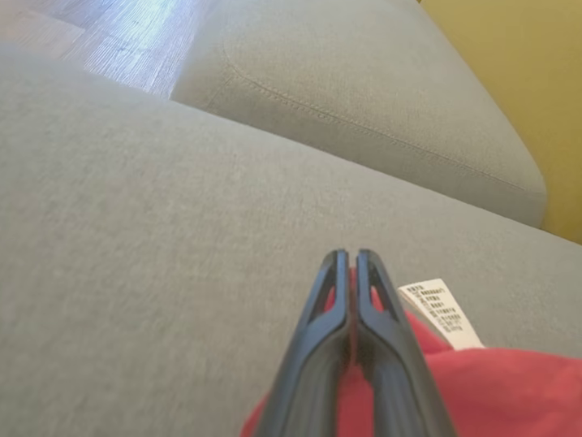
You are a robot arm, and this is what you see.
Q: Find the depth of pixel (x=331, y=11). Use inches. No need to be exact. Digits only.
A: 25
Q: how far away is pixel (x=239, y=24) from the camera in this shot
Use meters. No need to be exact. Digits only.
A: 0.52
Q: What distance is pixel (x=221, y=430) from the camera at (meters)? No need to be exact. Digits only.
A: 0.14
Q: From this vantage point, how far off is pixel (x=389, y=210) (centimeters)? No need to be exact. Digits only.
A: 29
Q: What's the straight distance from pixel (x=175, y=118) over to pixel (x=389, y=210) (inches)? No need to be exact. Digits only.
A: 6
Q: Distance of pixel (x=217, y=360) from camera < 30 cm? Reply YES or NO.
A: YES.
